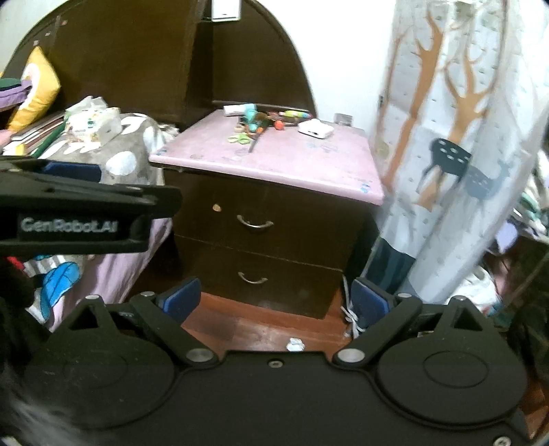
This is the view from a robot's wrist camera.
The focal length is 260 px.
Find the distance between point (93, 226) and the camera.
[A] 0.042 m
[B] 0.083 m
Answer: [B] 0.083 m
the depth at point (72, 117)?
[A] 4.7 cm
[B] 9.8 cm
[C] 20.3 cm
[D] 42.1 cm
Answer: [D] 42.1 cm
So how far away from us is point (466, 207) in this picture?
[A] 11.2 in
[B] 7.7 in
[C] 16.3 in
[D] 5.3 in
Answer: [A] 11.2 in
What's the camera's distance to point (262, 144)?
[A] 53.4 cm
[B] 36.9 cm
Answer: [A] 53.4 cm
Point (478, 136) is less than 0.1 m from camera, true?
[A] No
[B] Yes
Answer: [A] No
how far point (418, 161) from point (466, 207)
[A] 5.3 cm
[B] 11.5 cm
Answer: [B] 11.5 cm
